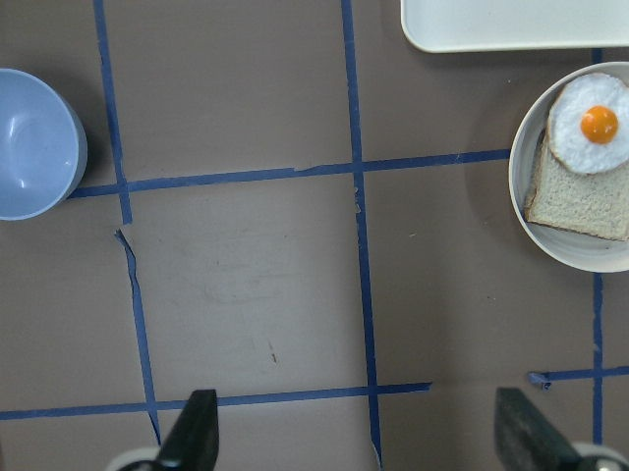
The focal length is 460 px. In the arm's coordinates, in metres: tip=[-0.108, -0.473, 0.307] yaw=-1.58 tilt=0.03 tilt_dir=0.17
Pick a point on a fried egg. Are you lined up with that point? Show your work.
Fried egg: pixel (588, 117)
Where the gripper would land: (333, 267)
Gap right in the image ≈ 0.238 m
Gap up in the image ≈ 0.140 m
Image right, in the arm's axes = (cos(yaw), sin(yaw)) = (cos(-1.58), sin(-1.58)) = (-0.009, -1.000)
Image up, in the arm's axes = (-sin(yaw), cos(yaw)) = (1.000, -0.009)
Move = gap right · image right + gap up · image up = 0.238 · (-0.009, -1.000) + 0.140 · (1.000, -0.009) = (0.138, -0.239) m
Goal = tip + move = (-0.108, -0.473) + (0.138, -0.239) = (0.030, -0.712) m
Distance to move = √(0.138² + (-0.239)²) = 0.276 m
Lined up (within 0.02 m)? 0.276 ≥ 0.02, so no
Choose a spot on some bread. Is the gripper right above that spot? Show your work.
Bread: pixel (566, 200)
Where the gripper would land: (333, 267)
Gap right in the image ≈ 0.225 m
Gap up in the image ≈ 0.064 m
Image right, in the arm's axes = (cos(yaw), sin(yaw)) = (cos(-1.58), sin(-1.58)) = (-0.009, -1.000)
Image up, in the arm's axes = (-sin(yaw), cos(yaw)) = (1.000, -0.009)
Move = gap right · image right + gap up · image up = 0.225 · (-0.009, -1.000) + 0.064 · (1.000, -0.009) = (0.062, -0.226) m
Goal = tip + move = (-0.108, -0.473) + (0.062, -0.226) = (-0.046, -0.699) m
Distance to move = √(0.062² + (-0.226)²) = 0.234 m
Lined up (within 0.02 m)? 0.234 ≥ 0.02, so no
